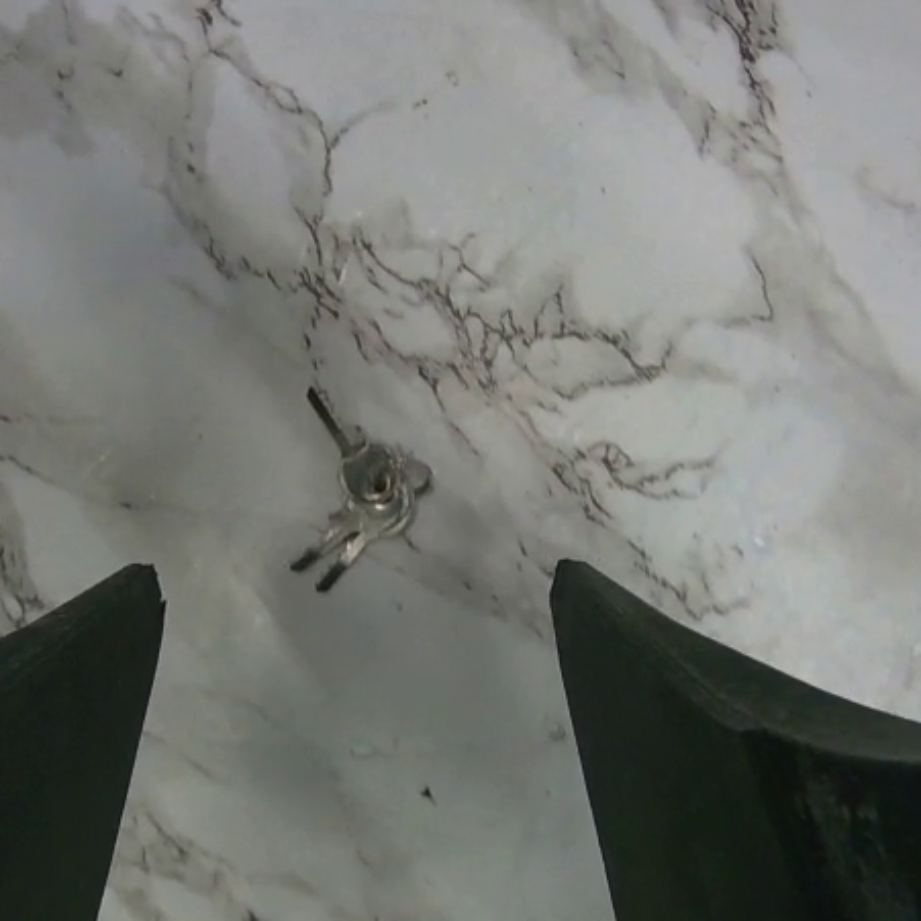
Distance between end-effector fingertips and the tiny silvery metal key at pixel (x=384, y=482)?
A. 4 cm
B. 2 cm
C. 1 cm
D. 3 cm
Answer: A.
